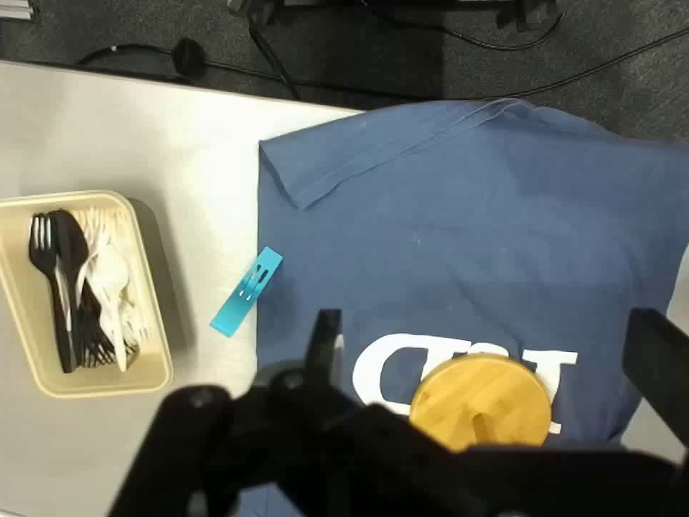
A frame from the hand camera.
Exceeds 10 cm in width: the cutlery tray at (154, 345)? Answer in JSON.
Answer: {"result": true}
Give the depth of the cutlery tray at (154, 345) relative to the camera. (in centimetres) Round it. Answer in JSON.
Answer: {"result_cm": 59}
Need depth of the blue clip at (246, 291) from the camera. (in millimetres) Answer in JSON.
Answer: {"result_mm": 502}
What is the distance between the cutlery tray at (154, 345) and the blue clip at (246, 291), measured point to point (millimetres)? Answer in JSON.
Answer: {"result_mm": 168}
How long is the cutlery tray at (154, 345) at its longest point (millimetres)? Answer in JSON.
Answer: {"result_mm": 227}
